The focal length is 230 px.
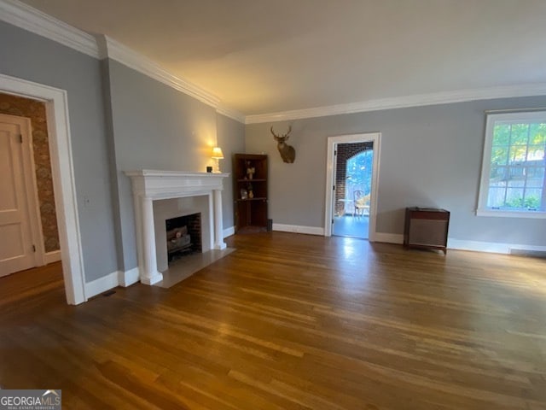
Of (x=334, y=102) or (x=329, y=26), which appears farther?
(x=334, y=102)

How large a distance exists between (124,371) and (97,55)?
120 inches

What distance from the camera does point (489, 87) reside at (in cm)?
367

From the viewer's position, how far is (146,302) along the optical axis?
2.41 m

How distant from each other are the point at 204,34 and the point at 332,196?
3657mm

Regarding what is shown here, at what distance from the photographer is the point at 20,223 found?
10.6ft

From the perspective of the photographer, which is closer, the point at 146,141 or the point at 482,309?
the point at 482,309

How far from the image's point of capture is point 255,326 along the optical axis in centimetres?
202

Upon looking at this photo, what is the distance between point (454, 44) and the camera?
2445 millimetres

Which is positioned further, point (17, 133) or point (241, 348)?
point (17, 133)

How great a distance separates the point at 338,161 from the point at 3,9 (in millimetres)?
7693

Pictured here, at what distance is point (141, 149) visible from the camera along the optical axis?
288 centimetres

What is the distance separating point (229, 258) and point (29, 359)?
231cm

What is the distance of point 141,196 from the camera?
272cm

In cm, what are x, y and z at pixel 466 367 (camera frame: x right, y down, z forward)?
(134, 112, 158)

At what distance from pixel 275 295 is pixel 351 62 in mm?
2958

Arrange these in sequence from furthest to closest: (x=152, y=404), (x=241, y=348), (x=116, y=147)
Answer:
(x=116, y=147), (x=241, y=348), (x=152, y=404)

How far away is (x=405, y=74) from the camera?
10.5 feet

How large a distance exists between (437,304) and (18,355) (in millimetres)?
3648

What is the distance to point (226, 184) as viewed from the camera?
5.00 m

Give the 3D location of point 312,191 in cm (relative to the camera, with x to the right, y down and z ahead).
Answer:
(89, -30, 511)

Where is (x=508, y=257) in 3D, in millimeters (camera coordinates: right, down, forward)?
(3840, 857, 3723)

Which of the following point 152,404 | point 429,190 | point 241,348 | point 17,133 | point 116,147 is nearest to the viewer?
point 152,404
